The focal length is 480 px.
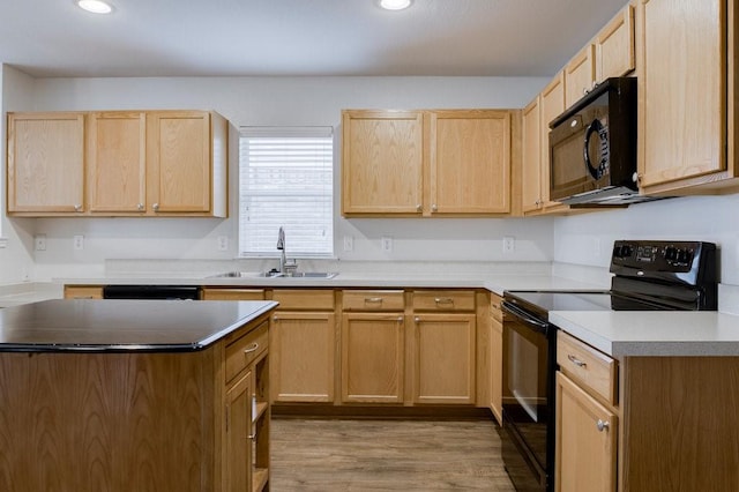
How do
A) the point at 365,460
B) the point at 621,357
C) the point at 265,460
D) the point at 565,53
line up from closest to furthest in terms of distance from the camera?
the point at 621,357 < the point at 265,460 < the point at 365,460 < the point at 565,53

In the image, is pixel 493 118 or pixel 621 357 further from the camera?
pixel 493 118

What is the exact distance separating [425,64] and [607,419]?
8.89 ft

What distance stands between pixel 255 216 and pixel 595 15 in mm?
2609

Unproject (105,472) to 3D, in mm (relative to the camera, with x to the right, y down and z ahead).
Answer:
(-743, 639, 1353)

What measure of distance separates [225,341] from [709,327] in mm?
1477

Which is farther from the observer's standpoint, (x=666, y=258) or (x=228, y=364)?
(x=666, y=258)

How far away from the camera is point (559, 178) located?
7.92 ft

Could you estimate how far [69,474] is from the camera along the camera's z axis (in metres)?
1.36

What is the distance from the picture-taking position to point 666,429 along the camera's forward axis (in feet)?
4.22

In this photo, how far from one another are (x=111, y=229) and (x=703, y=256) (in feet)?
12.5

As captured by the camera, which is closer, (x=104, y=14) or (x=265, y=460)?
(x=265, y=460)

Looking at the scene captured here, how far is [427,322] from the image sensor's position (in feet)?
10.2

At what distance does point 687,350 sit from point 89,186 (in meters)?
3.61

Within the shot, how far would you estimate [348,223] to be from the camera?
12.1ft

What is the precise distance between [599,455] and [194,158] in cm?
300

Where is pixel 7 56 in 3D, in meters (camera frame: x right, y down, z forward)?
(-2.48, -1.30, 3.29)

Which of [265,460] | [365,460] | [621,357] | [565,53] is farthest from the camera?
[565,53]

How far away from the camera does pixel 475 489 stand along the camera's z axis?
2.29 metres

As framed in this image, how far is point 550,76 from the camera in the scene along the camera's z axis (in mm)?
3635

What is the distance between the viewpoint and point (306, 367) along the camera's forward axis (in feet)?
10.3

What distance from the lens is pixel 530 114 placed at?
3.16 metres

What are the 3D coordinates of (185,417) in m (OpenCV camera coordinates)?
(-0.52, 0.48, 1.34)
